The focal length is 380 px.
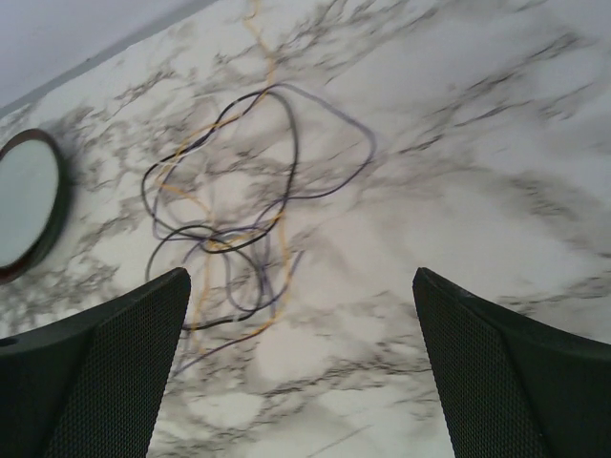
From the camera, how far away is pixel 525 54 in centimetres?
24.2

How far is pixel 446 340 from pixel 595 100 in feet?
0.645

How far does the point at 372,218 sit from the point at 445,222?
50 mm

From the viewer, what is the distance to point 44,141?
461 millimetres

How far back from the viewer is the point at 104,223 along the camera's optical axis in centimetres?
41.7

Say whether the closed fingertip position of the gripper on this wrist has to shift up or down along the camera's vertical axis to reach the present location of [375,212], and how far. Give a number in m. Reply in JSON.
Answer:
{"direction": "up", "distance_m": 0.031}

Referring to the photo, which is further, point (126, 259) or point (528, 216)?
point (126, 259)

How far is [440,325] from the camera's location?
4.80 inches

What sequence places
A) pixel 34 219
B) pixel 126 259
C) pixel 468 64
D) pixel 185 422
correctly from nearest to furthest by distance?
pixel 468 64 < pixel 185 422 < pixel 126 259 < pixel 34 219

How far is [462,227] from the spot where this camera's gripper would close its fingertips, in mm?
140

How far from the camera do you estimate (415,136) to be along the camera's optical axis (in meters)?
0.266

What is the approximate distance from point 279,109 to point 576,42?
21.6cm

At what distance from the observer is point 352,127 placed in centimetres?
29.2

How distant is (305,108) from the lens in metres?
0.318

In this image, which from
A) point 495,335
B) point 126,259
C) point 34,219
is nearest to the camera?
point 495,335

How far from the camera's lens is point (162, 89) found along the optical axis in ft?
1.362

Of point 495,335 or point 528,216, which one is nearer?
point 495,335

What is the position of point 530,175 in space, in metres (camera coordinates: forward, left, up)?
(0.227, -0.136, 0.034)

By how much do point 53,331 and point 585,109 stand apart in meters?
0.278

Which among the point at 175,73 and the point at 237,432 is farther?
the point at 175,73

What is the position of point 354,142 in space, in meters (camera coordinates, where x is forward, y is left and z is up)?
(0.289, -0.036, 0.068)

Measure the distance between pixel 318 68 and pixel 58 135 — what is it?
392mm

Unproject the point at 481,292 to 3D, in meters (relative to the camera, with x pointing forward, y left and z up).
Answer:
(0.227, -0.106, -0.037)

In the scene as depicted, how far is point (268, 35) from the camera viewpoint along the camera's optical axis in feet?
1.165

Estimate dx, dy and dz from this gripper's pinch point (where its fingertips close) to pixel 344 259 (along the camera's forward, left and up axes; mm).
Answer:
(125, -32, -2)

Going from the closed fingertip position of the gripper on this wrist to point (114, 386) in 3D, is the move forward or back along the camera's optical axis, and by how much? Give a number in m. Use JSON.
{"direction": "back", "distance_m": 0.057}

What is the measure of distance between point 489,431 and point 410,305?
157mm
